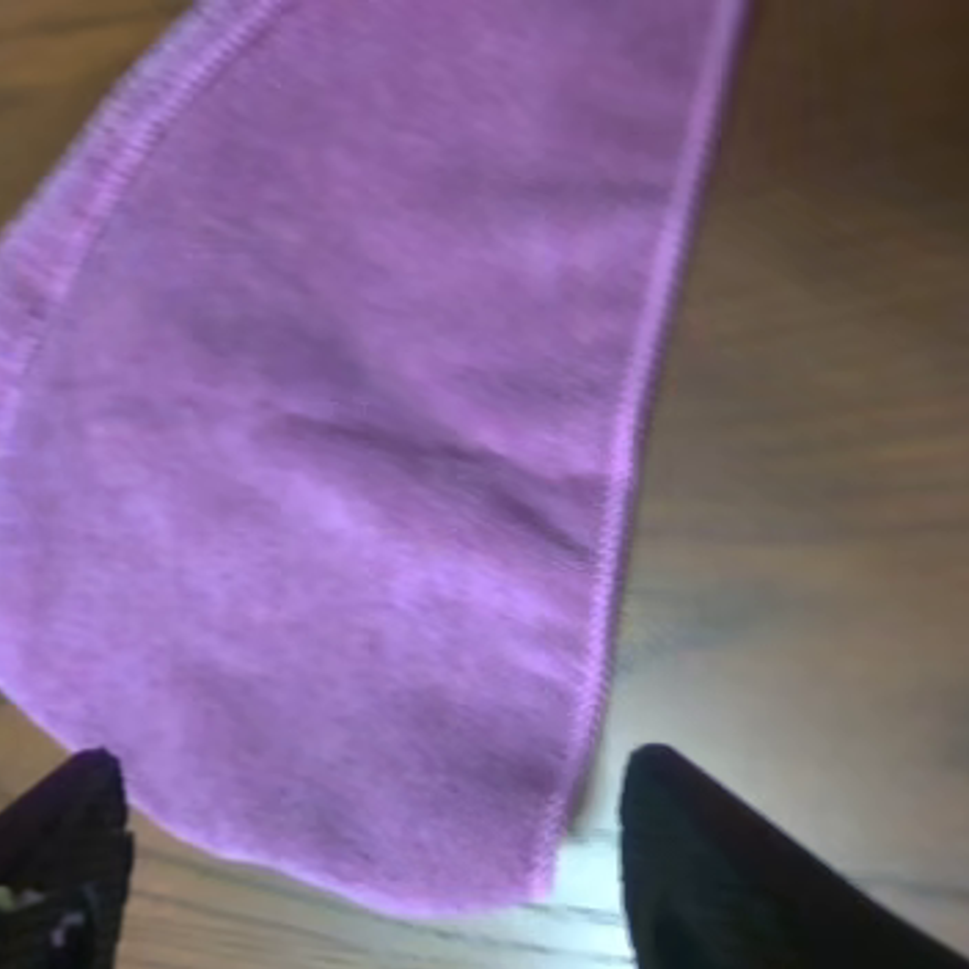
* **lateral move to align with the soft lilac cloth at pixel (293, 370):** left: 2cm
* **end effector to the soft lilac cloth at pixel (293, 370) axial:** 17cm
